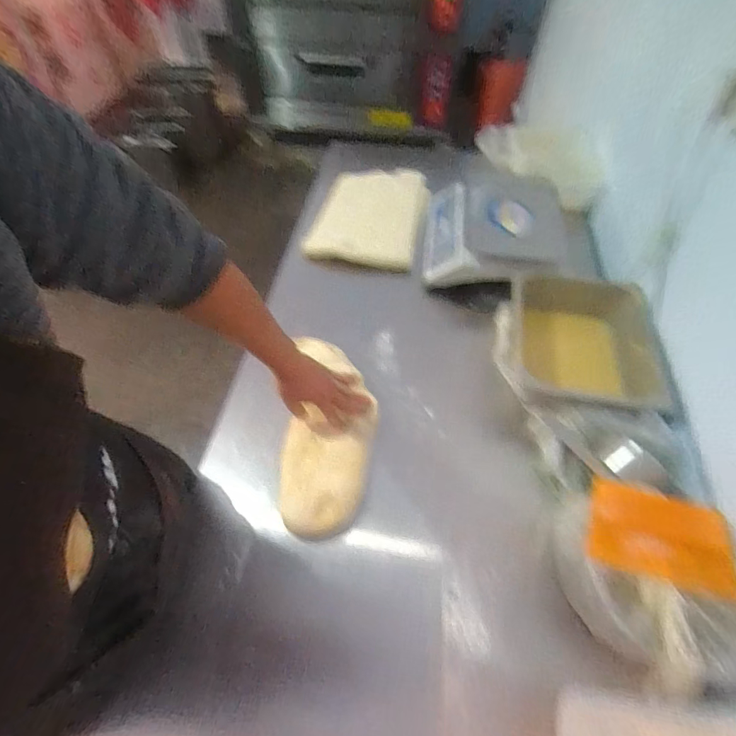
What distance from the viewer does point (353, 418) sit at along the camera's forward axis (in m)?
0.751

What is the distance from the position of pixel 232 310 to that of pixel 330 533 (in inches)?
15.28

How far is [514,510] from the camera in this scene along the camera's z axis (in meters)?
0.682

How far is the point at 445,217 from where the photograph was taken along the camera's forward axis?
110.2 cm

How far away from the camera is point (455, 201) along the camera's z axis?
1122 mm

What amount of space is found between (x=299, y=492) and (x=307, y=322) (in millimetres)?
594

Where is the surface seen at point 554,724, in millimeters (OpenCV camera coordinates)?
(242, 463, 515)

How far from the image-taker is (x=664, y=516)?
1.809 feet

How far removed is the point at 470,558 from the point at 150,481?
504mm

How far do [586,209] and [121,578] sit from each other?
1382mm

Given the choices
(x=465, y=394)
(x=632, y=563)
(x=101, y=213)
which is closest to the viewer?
(x=101, y=213)

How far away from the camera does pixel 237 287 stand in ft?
1.700

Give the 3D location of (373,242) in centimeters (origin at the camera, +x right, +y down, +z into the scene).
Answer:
(1.6, -33.0, 107.0)

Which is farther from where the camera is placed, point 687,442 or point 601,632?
point 687,442

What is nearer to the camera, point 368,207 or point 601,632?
point 601,632

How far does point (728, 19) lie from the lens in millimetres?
769

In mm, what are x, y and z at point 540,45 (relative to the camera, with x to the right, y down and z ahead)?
(940, -1757, 2236)

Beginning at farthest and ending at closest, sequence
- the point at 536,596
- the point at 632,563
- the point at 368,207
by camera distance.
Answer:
1. the point at 368,207
2. the point at 536,596
3. the point at 632,563

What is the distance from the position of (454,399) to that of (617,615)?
1.413ft

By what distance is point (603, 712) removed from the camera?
50.7cm

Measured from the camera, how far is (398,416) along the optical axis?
80.8 centimetres

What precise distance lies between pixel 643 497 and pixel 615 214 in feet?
2.976

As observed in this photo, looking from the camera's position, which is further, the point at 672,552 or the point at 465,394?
the point at 465,394
